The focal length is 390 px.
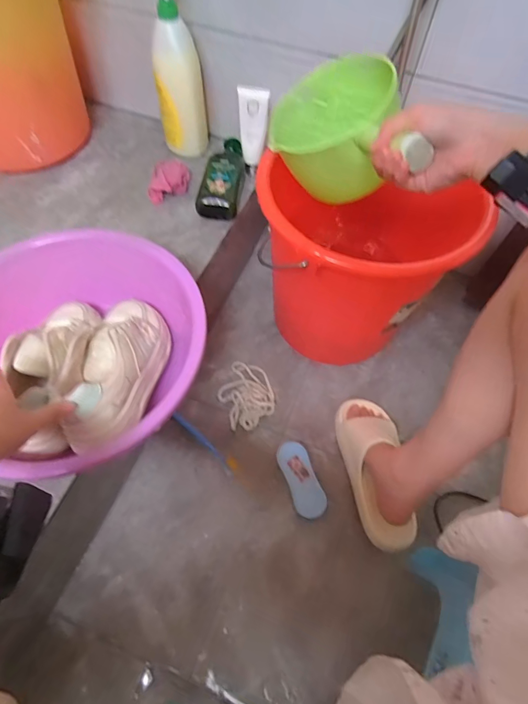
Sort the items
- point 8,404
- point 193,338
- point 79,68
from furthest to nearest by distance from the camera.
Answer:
point 79,68 → point 193,338 → point 8,404

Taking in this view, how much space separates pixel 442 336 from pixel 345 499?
0.42m

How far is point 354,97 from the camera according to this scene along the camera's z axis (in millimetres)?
543

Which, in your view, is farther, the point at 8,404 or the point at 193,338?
the point at 193,338

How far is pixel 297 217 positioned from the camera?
32.78 inches

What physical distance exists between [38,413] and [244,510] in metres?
0.42

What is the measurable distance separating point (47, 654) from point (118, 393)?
17.07 inches

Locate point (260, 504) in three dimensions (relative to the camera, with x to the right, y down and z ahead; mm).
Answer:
(-6, 269, 686)

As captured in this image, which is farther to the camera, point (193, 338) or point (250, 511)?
point (250, 511)

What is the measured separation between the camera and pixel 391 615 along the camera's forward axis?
2.041ft

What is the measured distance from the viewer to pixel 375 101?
535 millimetres

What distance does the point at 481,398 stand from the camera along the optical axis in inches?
18.59

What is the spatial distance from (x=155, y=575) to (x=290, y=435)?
32.2 centimetres

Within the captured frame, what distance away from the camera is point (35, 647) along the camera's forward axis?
1.882 feet

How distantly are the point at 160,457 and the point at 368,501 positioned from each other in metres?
0.38

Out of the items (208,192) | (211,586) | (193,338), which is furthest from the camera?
(208,192)

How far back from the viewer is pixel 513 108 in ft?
2.07

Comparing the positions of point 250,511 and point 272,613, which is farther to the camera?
point 250,511

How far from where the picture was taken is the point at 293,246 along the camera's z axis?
52.4 cm

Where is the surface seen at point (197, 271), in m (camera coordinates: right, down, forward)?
(-0.119, -0.146, 0.704)

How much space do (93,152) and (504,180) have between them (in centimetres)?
81.6

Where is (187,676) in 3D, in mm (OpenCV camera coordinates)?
(-112, 472, 569)

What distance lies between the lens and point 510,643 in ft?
0.84
